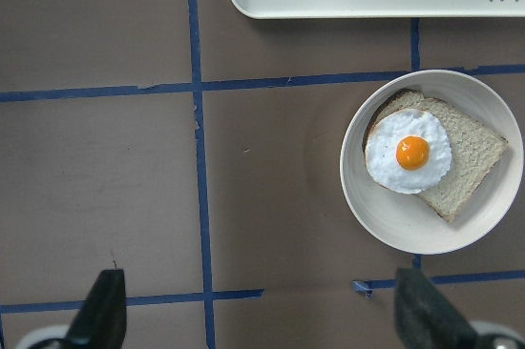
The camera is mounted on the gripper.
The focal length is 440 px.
Question: How far must the arm move sideways so the gripper is aligned with the plate near <391, 225> (cm)?
Answer: Right: 17.3cm

Question: Estimate how much forward motion is left before the fingertips come level with the plate near <391, 225>. I need it in cm.
Answer: 32.3cm

